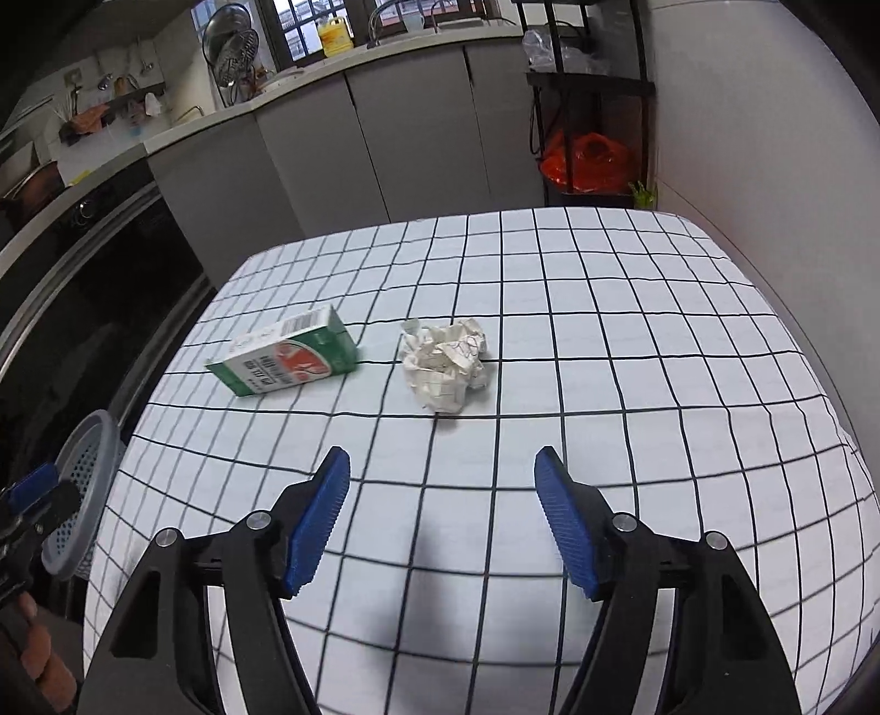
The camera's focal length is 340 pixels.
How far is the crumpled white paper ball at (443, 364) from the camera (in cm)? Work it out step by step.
Actual size ~ 5.2 cm
Edges: (443, 327), (444, 414)
Size in the image = sqrt((444 - 443)**2 + (414 - 327)**2) = 87 px
Distance from the camera = focal length * actual size / size in the image = 340 * 5.2 / 87 = 20.3 cm
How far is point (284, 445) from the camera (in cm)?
22.3
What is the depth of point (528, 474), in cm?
17.6
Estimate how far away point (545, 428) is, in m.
0.19
